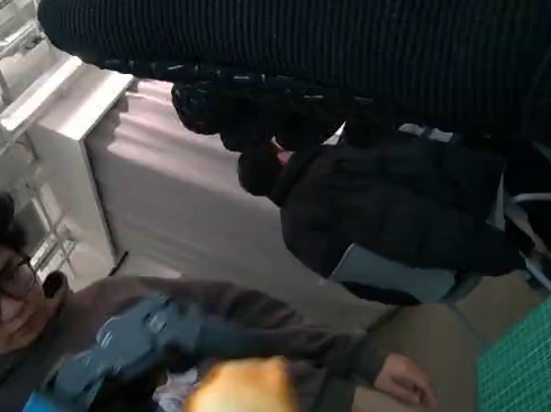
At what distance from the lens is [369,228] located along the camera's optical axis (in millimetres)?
1340

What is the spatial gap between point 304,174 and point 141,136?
222.3cm

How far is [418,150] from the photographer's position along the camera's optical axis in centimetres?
138.7

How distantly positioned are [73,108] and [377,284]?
2.658 metres

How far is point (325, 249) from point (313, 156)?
12.50 inches

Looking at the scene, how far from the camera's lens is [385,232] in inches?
51.84

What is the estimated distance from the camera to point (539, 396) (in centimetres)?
43.4

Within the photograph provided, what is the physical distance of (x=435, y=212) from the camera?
1.285 meters

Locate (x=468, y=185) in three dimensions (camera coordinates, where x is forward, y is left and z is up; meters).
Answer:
(1.351, -0.559, 0.060)

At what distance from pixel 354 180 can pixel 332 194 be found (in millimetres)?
82

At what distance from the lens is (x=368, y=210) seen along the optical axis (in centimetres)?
134.4

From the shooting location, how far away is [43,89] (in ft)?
9.643

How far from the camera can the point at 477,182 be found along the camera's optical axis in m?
1.360

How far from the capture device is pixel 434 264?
4.211ft

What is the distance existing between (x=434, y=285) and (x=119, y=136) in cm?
261.4

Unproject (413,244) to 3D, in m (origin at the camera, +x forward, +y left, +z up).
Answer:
(1.283, -0.380, -0.105)

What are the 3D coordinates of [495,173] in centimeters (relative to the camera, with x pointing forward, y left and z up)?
(139.7, -65.8, 9.9)

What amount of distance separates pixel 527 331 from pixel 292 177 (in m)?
1.133
